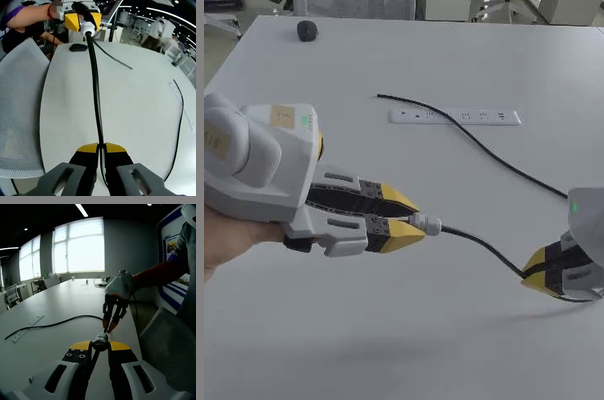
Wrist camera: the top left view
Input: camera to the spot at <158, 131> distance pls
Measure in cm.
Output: Somewhere near 19.9cm.
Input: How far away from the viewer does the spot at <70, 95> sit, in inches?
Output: About 9.5in from the camera.
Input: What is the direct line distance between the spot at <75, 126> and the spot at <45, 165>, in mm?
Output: It's about 125mm.
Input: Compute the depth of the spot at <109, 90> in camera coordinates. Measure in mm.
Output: Close to 266mm.
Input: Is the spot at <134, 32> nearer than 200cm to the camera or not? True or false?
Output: false
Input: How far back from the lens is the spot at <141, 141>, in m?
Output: 0.181m or so.
